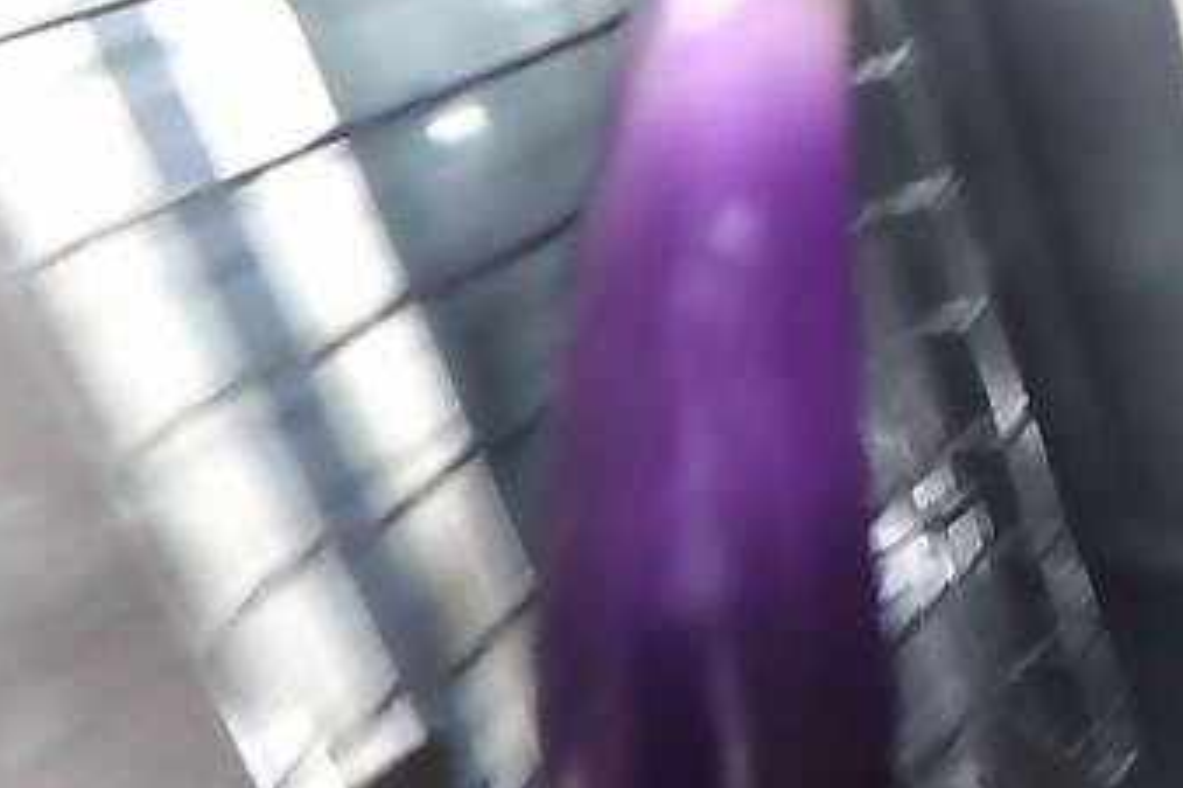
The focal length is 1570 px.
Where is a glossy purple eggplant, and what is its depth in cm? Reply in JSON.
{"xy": [715, 670], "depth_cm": 18.3}
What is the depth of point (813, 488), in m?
0.192
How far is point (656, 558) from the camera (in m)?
0.188
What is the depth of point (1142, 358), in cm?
34.7
